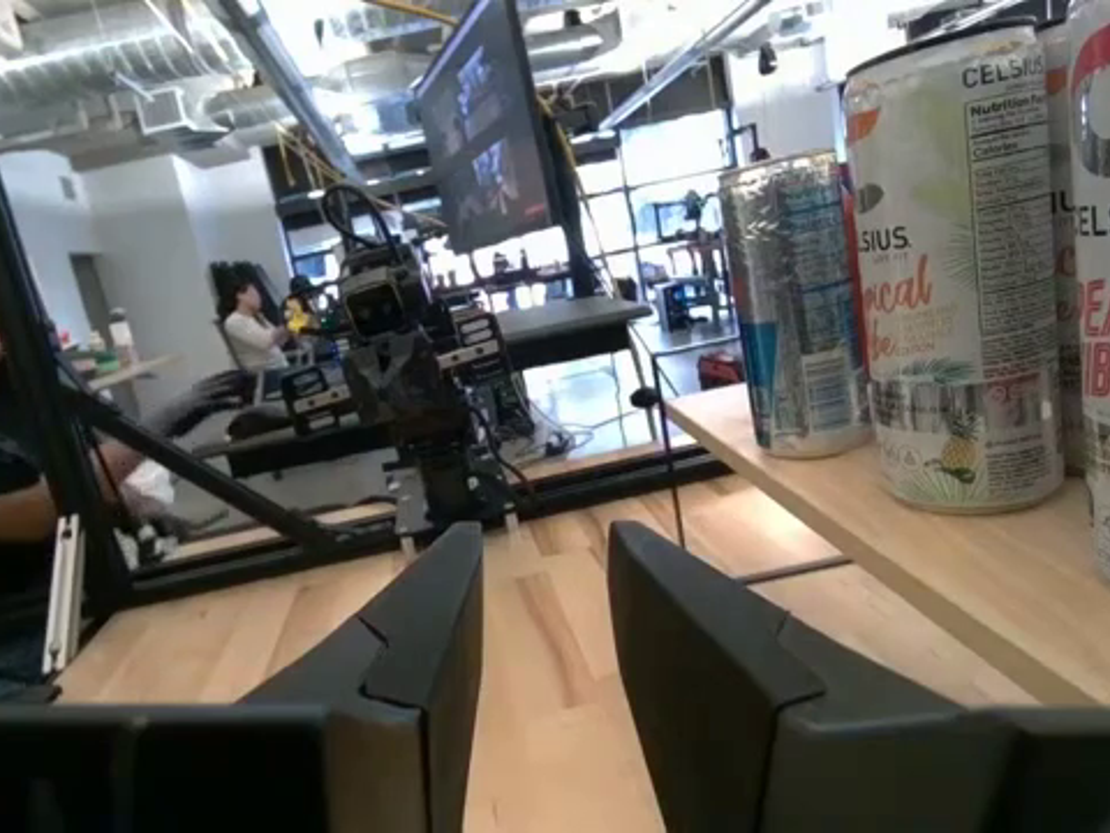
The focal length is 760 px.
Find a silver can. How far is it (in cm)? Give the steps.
Position in the image: (782, 193)
Edges: (777, 160), (818, 455)
Apparent size = √((818 − 777)² + (455 − 160)²) = 298 px
True size ≈ 13.4 cm
Distance from the camera = focal length × true size / apparent size = 760 × 13.4 / 298 = 34.2 cm
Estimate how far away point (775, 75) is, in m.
4.75
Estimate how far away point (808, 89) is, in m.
4.75
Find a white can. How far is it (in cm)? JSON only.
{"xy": [942, 100], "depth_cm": 22.5}
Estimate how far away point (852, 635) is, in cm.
46.1
